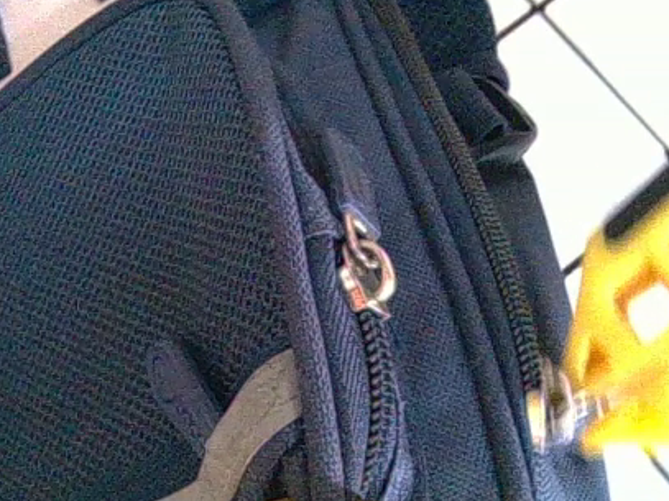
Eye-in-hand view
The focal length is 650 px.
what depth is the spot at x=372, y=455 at I'd say 88 millimetres.
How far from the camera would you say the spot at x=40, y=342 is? The camera is 129 millimetres from the spot at x=40, y=342.
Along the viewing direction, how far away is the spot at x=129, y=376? It's roughly 116 millimetres from the lens.
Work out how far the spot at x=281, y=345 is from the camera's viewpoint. About 96 millimetres from the camera.
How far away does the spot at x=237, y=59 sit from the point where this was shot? Depth: 111 millimetres.
